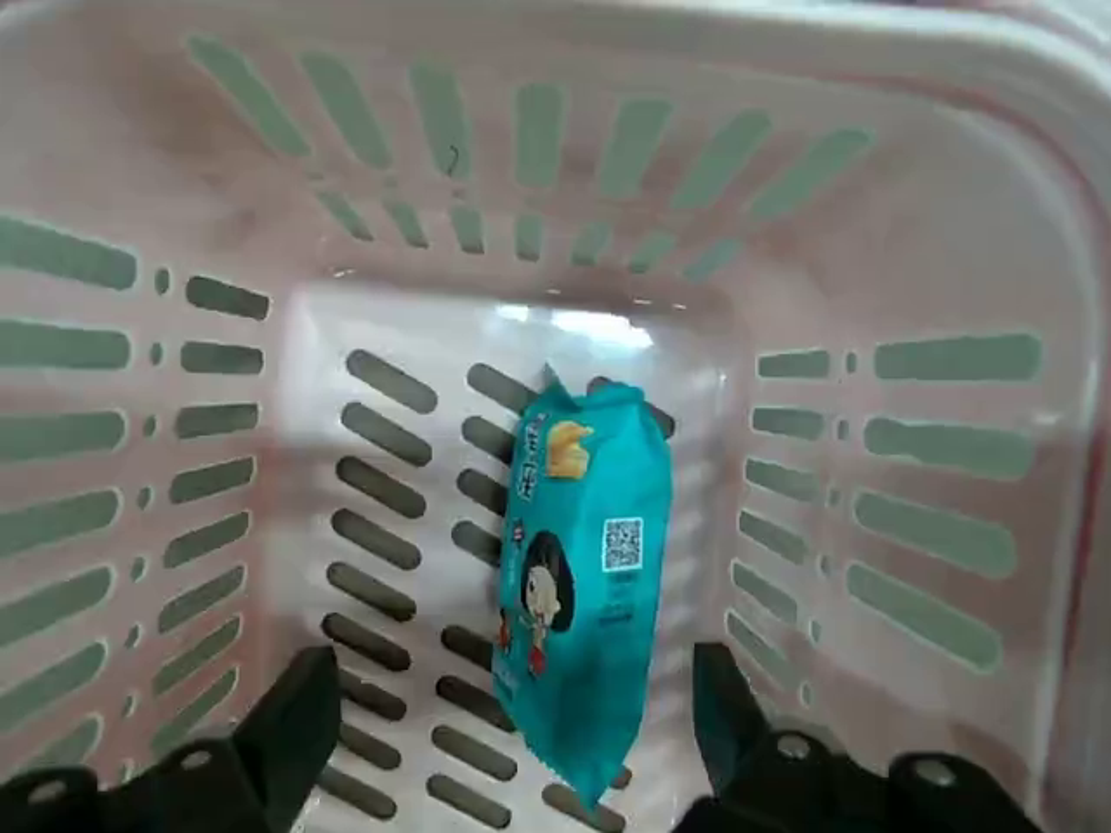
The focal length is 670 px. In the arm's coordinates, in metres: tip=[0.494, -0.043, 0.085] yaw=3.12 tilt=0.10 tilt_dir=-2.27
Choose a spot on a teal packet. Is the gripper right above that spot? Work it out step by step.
Teal packet: pixel (582, 573)
Spot straight below the gripper: (520, 595)
Gap right in the picture ≈ 0.018 m
Gap up in the picture ≈ 0.011 m
Picture right, in the arm's axes = (cos(yaw), sin(yaw)) = (cos(3.12), sin(3.12)) = (-1.000, 0.022)
Picture up, in the arm's axes = (-sin(yaw), cos(yaw)) = (-0.022, -1.000)
Move = gap right × picture right + gap up × picture up = 0.018 × (-1.000, 0.022) + 0.011 × (-0.022, -1.000) = (-0.018, -0.011) m
Target = tip + move = (0.494, -0.043) + (-0.018, -0.011) = (0.476, -0.054) m
Length of the move = √((-0.018)² + (-0.011)²) = 0.021 m
Lined up (within 0.02 m)? 0.021 ≥ 0.02, so no
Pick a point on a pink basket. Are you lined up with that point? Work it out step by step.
Pink basket: pixel (905, 226)
Spot straight below the gripper: (520, 595)
Gap right in the picture ≈ 0.073 m
Gap up in the picture ≈ 0.092 m
Picture right, in the arm's axes = (cos(yaw), sin(yaw)) = (cos(3.12), sin(3.12)) = (-1.000, 0.022)
Picture up, in the arm's axes = (-sin(yaw), cos(yaw)) = (-0.022, -1.000)
Move = gap right × picture right + gap up × picture up = 0.073 × (-1.000, 0.022) + 0.092 × (-0.022, -1.000) = (-0.075, -0.090) m
Target = tip + move = (0.494, -0.043) + (-0.075, -0.090) = (0.419, -0.133) m
Length of the move = √((-0.075)² + (-0.090)²) = 0.117 m
Lined up (within 0.02 m)? 0.117 ≥ 0.02, so no
